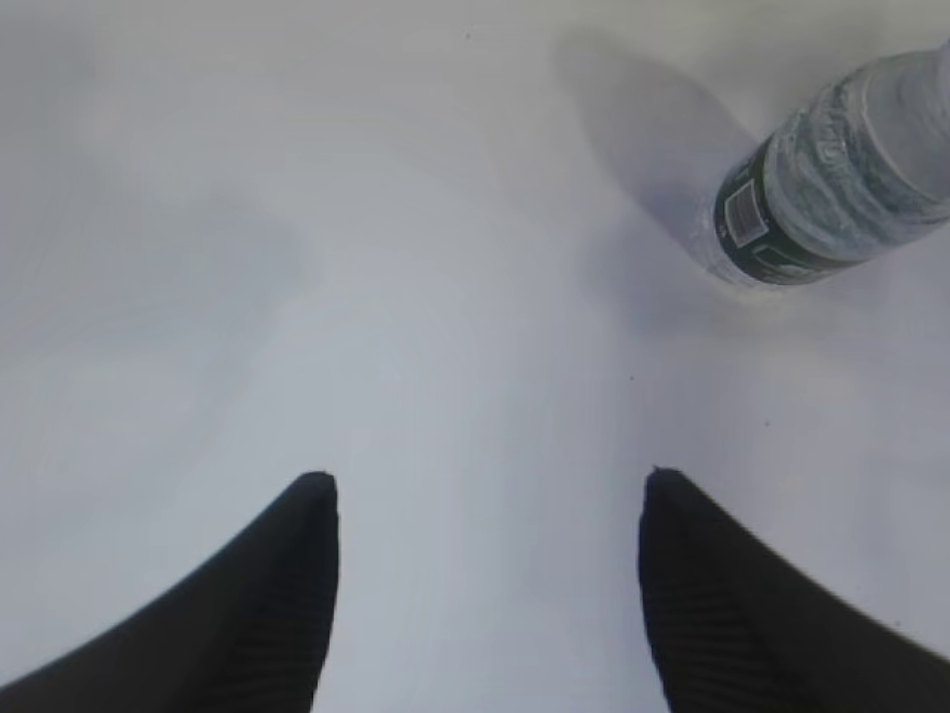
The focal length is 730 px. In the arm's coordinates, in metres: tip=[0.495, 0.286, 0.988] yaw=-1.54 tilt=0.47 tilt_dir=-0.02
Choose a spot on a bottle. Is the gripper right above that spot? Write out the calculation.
Bottle: pixel (846, 184)
Where the gripper would land: (469, 451)
Error right in the picture ≈ 0.115 m
Error up in the picture ≈ 0.090 m
Picture right, in the arm's axes = (cos(yaw), sin(yaw)) = (cos(-1.54), sin(-1.54)) = (0.031, -1.000)
Picture up, in the arm's axes = (-sin(yaw), cos(yaw)) = (1.000, 0.031)
Move = error right × picture right + error up × picture up = 0.115 × (0.031, -1.000) + 0.090 × (1.000, 0.031) = (0.094, -0.112) m
New position = tip + move = (0.495, 0.286) + (0.094, -0.112) = (0.589, 0.174) m
Length of the move = √(0.094² + (-0.112)²) = 0.146 m
Lined up (within 0.02 m)? 0.146 ≥ 0.02, so no
